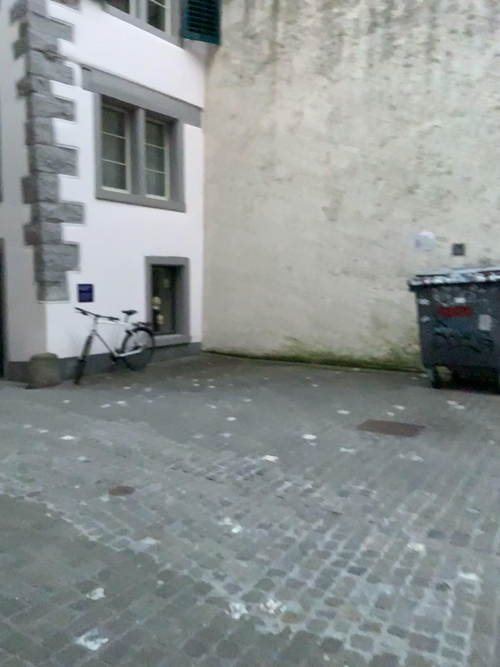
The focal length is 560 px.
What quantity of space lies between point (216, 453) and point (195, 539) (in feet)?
5.11

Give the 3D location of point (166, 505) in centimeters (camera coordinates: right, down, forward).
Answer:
(-51, 111, 343)

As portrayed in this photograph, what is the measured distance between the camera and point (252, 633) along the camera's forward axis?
2145mm

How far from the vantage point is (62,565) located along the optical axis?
2650mm

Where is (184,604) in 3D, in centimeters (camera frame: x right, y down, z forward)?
(-27, 116, 232)

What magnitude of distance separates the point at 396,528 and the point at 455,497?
627 millimetres

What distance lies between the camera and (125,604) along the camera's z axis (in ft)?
7.60

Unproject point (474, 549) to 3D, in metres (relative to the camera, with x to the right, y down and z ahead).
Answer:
(1.15, 1.14, 2.84)

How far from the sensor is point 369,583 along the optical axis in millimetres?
2512

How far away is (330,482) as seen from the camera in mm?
3785

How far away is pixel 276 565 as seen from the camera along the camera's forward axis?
8.77ft

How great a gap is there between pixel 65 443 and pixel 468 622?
3.64 metres

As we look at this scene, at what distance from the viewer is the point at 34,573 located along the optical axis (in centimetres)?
257

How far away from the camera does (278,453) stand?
4453 mm

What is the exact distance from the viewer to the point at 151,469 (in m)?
4.14
